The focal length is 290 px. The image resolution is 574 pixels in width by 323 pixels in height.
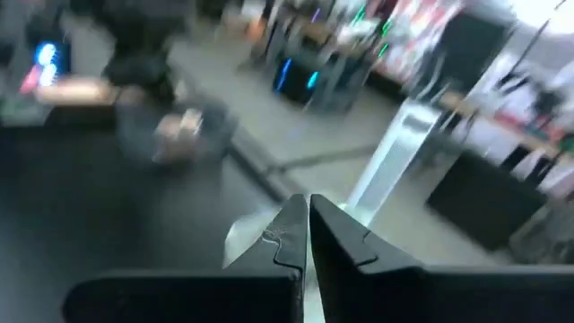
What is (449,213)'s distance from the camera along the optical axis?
93.44 inches

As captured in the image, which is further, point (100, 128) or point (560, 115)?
point (560, 115)

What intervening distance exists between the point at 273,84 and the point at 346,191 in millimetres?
1829

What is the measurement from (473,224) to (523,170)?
0.620 m

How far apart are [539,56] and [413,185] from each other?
1.824 m

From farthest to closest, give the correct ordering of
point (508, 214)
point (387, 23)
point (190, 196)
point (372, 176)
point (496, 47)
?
point (387, 23)
point (496, 47)
point (508, 214)
point (372, 176)
point (190, 196)

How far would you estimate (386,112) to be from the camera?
4.369 m

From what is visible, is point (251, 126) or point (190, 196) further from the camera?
point (251, 126)

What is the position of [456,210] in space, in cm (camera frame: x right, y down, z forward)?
(137.7, 41.9, 233.5)

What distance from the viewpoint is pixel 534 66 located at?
292.5 centimetres

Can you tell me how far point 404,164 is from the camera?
4.558 ft

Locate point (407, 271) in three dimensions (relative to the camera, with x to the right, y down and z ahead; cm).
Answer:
(1.8, 1.6, 4.2)

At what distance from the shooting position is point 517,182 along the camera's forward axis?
2.016m

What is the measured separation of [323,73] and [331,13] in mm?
1122

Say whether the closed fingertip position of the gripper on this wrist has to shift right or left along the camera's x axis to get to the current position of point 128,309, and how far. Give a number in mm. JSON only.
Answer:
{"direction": "left", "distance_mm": 30}

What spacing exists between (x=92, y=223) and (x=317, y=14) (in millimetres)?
3947

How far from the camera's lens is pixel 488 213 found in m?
2.170

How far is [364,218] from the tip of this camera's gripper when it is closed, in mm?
1548

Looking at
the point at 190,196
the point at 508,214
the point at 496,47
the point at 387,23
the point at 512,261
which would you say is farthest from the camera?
the point at 387,23

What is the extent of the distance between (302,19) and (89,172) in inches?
142.83

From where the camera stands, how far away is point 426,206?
2536 mm

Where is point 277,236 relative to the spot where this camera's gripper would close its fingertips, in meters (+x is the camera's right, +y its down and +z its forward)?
(-0.012, 0.001, -0.037)

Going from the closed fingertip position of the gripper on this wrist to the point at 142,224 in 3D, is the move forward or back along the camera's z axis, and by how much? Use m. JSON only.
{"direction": "forward", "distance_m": 0.281}

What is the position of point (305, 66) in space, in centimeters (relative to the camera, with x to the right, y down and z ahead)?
(22.1, -100.7, 321.1)

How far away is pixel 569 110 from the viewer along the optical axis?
2288 millimetres

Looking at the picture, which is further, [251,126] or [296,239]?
[251,126]

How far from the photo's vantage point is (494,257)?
2206 millimetres
